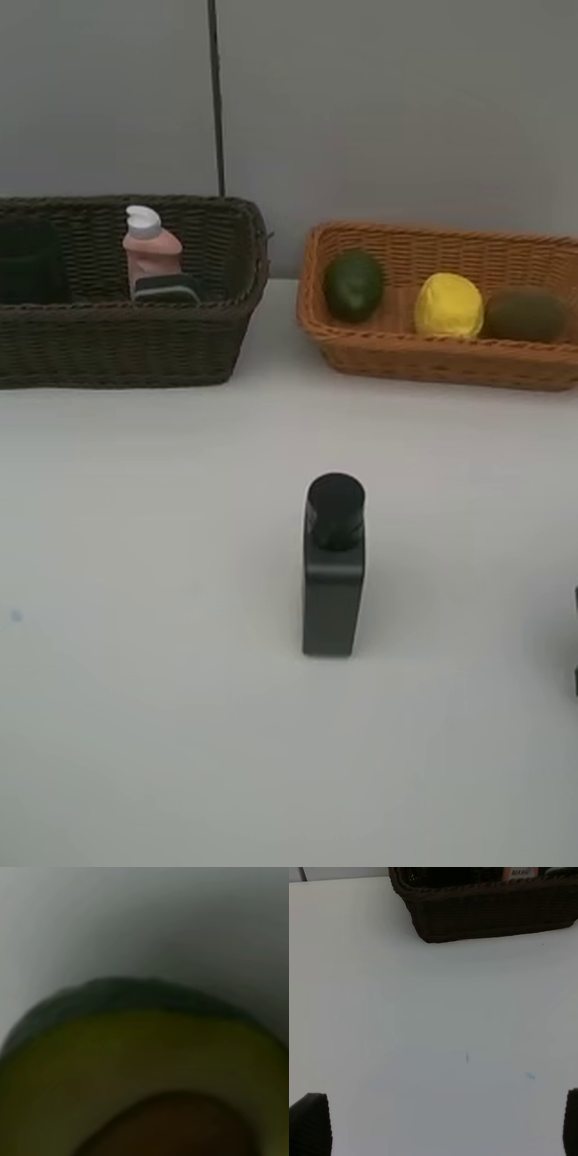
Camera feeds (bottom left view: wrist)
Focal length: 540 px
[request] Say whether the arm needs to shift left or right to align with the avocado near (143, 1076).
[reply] Left
